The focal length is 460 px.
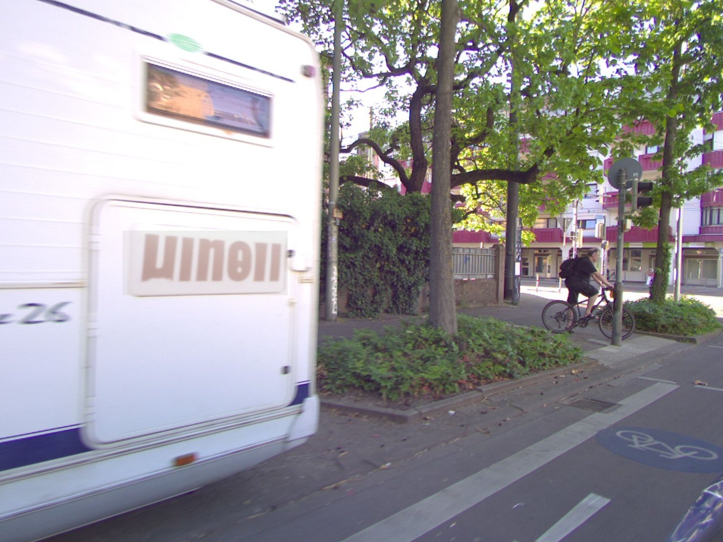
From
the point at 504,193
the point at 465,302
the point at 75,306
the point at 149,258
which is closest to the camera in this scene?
the point at 75,306

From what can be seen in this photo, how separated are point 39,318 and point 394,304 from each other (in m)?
9.70

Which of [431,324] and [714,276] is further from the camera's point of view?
[714,276]

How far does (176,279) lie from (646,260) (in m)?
47.8

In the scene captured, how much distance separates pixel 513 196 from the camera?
1634 cm

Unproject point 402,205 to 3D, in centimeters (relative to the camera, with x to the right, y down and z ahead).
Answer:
(95, -145, 1050)

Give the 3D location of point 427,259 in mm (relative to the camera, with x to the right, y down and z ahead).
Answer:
(1729, -281, 11931)

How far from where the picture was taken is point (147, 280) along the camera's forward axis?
85.7 inches

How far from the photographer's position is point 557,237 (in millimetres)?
41918

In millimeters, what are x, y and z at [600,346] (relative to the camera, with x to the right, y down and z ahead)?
(4271, 1301, 8242)

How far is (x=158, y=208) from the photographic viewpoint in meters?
2.16

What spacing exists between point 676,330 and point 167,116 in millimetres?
11283

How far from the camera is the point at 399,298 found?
11228 mm

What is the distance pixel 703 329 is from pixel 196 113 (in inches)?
461

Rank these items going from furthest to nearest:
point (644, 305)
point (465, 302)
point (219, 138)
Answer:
point (465, 302)
point (644, 305)
point (219, 138)

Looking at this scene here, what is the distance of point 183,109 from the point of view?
2.24m

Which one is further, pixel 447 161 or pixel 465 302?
pixel 465 302

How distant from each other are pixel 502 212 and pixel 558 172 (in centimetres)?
424

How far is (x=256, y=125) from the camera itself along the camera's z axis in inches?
100

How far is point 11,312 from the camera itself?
5.97 feet

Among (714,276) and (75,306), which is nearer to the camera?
(75,306)

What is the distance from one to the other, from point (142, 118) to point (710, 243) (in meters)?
43.3

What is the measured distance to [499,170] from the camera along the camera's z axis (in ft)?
46.9
